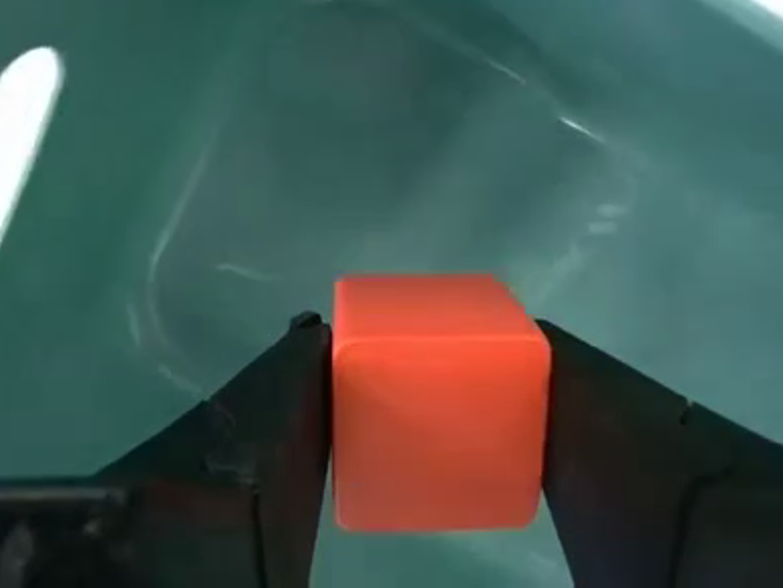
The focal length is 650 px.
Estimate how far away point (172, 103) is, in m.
0.149
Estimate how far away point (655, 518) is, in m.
0.065
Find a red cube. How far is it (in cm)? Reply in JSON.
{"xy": [439, 397], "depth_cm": 8.8}
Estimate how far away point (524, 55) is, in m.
0.147
